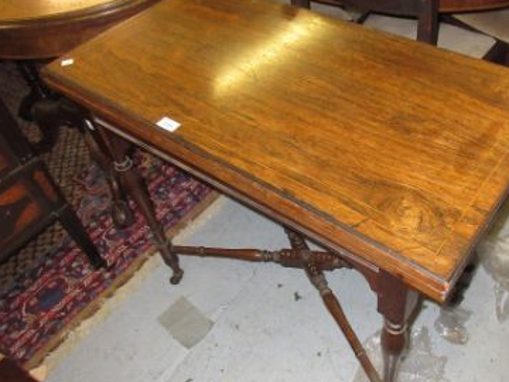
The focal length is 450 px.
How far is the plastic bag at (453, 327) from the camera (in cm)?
144.1
